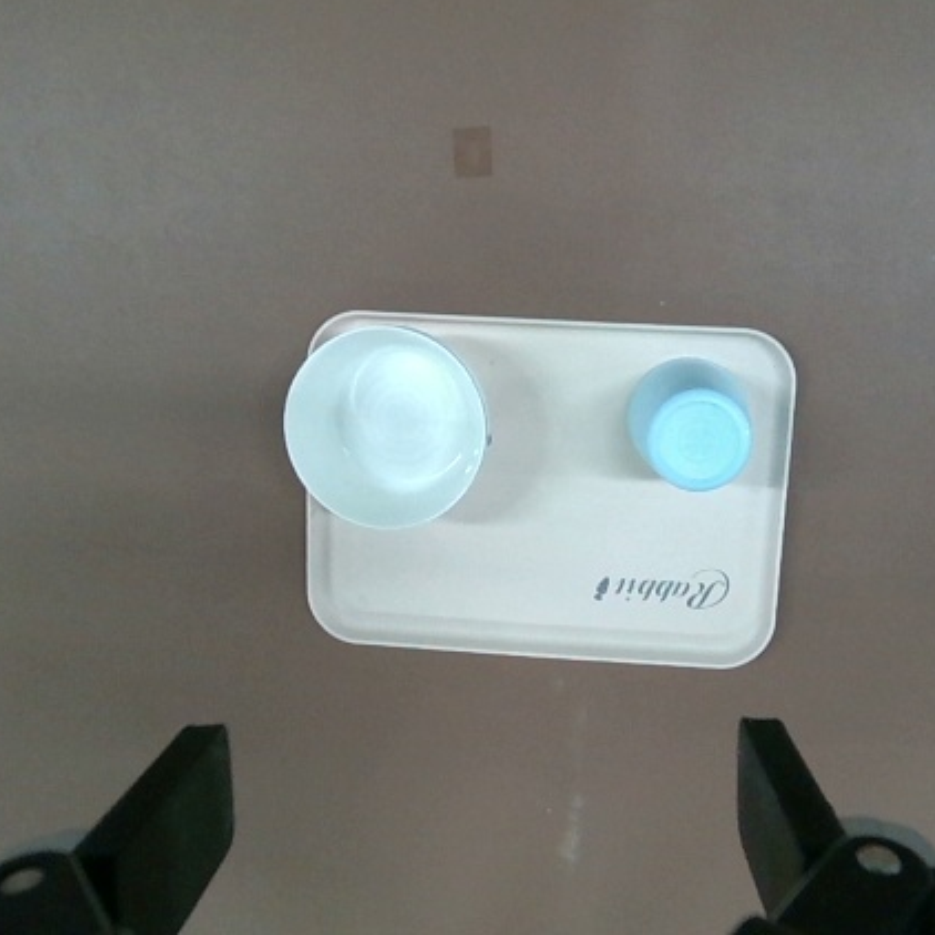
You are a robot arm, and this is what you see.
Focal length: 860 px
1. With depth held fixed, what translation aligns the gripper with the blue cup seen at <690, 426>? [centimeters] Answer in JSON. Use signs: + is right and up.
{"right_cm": 8.7, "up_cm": 3.0}
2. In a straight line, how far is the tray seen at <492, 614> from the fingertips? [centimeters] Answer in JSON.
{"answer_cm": 41.4}
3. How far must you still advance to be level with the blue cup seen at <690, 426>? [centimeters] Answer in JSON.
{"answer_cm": 29.1}
